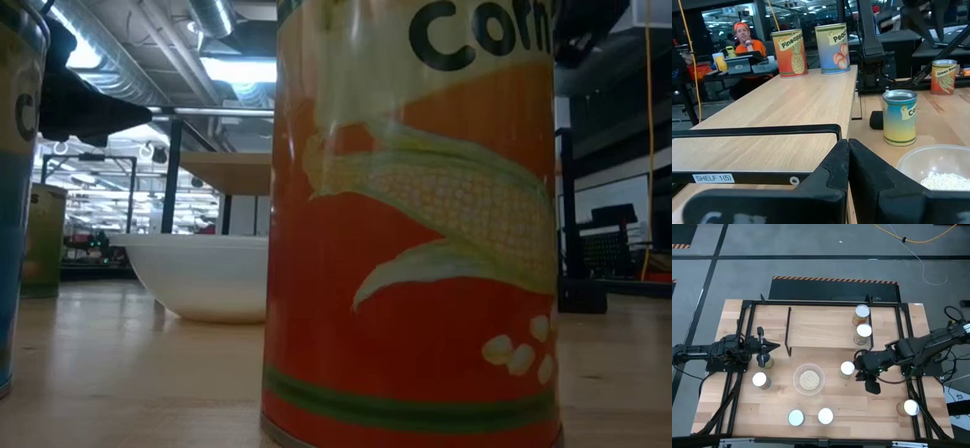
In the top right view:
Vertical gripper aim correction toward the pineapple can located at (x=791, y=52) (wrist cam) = up
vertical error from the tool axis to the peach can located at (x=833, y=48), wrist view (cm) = 2.9 up
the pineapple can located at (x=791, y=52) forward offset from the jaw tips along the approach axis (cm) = 36.7
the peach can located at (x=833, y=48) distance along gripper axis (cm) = 35.0
